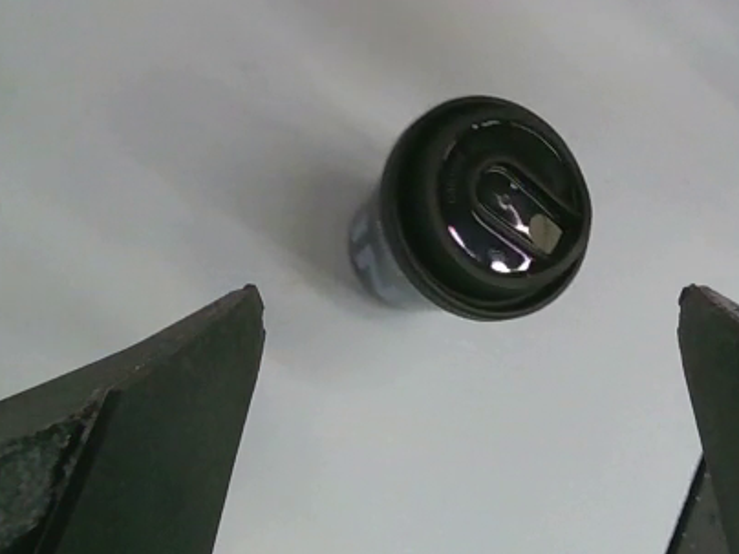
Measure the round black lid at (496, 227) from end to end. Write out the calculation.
Actual size ~ 8.6 cm
Edges: (475, 98), (511, 315)
Size in pixels = sqrt((511 - 475)**2 + (315 - 98)**2) = 220 px
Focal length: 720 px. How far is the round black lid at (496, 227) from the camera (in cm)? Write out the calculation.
Depth = focal length * actual size / size in pixels = 720 * 8.6 / 220 = 28.1 cm
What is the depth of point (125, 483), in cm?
9.2
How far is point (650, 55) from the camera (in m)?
0.481
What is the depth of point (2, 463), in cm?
6.9
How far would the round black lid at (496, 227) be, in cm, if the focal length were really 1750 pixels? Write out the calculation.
Depth = focal length * actual size / size in pixels = 1750 * 8.6 / 220 = 68.4 cm
